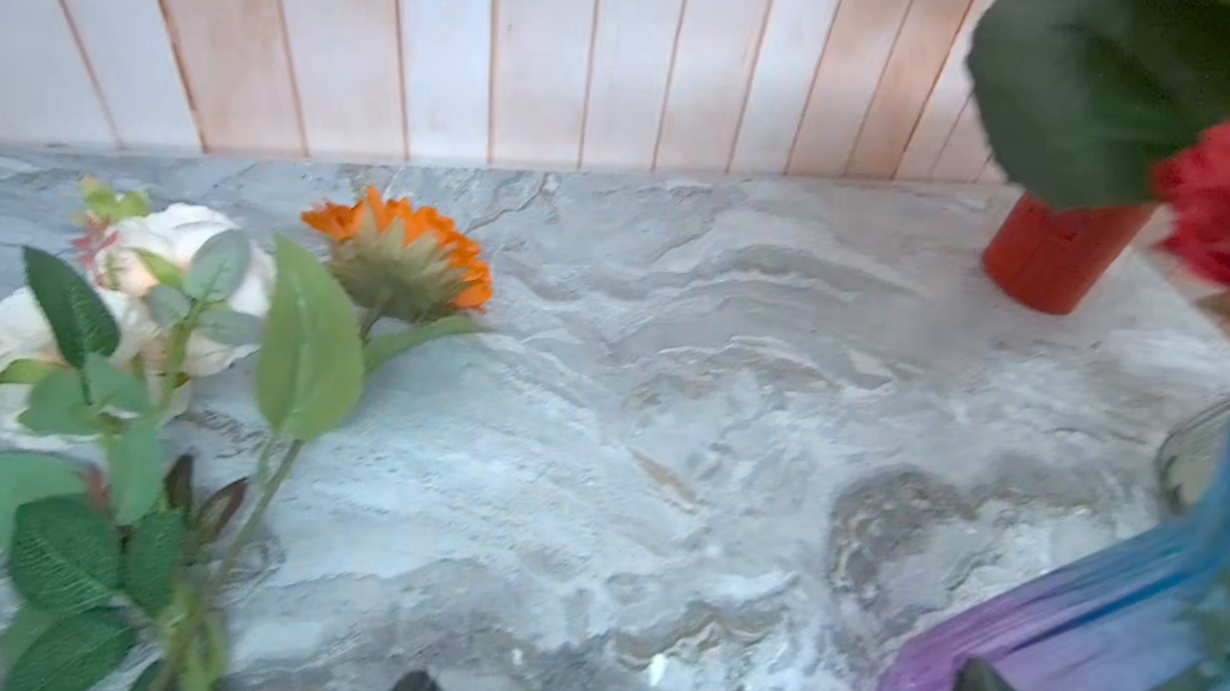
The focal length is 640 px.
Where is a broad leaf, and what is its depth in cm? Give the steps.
Position in the image: (66, 544)
Endpoints: (8, 556), (119, 556)
Apparent size = 119 - 8 = 111 px
Physical size ~ 4.3 cm
Distance = focal length * physical size / apparent size = 640 * 4.3 / 111 = 24.8 cm
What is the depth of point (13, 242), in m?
0.358
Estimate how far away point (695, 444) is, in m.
0.375
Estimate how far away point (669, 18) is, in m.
0.513
